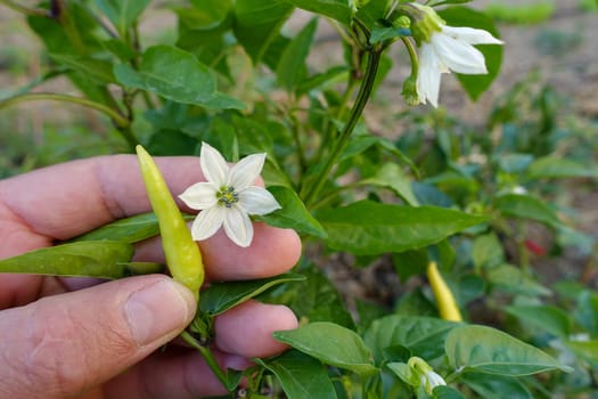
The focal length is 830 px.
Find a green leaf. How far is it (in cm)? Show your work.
Position in the image: (391, 227)
Edge pixels: (326, 229), (485, 219)
Size in pixels = sqrt((485 - 326)^2 + (229 - 219)^2) = 159 px
Actual size: about 4.7 cm
Depth = focal length * actual size / size in pixels = 830 * 4.7 / 159 = 24.5 cm
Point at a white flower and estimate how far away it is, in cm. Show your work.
Position in the image: (228, 196)
Edge pixels: (227, 235), (232, 165)
Size in pixels = sqrt((232 - 227)^2 + (235 - 165)^2) = 70 px
Actual size: about 1.9 cm
Depth = focal length * actual size / size in pixels = 830 * 1.9 / 70 = 22.5 cm
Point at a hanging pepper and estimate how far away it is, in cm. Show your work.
Position in the image: (172, 227)
Edge pixels: (138, 145), (198, 296)
Size in pixels = sqrt((198 - 138)^2 + (296 - 145)^2) = 162 px
Actual size: about 4.3 cm
Depth = focal length * actual size / size in pixels = 830 * 4.3 / 162 = 22.0 cm
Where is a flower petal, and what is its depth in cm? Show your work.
Position in the image: (428, 75)
Edge pixels: (427, 43), (429, 103)
Size in pixels = sqrt((429 - 427)^2 + (103 - 43)^2) = 60 px
Actual size: about 1.5 cm
Depth = focal length * actual size / size in pixels = 830 * 1.5 / 60 = 20.8 cm
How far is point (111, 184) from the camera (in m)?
0.27
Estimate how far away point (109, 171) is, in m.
0.27
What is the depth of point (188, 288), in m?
0.23
